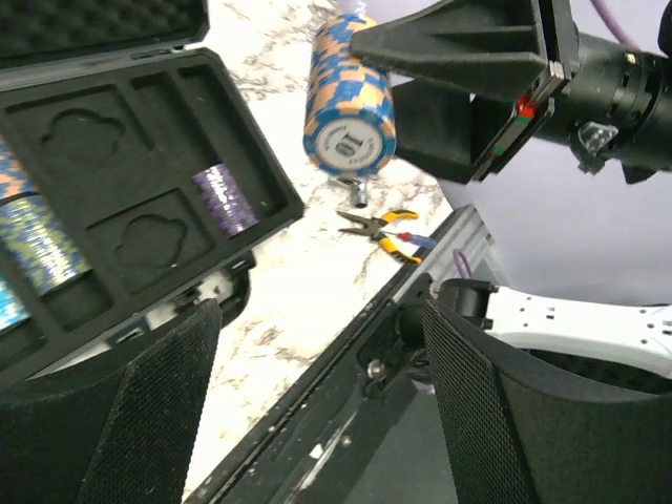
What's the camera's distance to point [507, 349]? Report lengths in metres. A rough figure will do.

~0.10 metres

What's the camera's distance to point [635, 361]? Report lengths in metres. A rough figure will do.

~0.41 metres

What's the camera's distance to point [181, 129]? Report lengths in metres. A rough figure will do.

~0.42 metres

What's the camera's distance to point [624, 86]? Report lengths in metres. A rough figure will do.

~0.21 metres

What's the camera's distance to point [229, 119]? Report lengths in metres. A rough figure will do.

~0.46 metres

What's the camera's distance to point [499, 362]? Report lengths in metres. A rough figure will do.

~0.09 metres

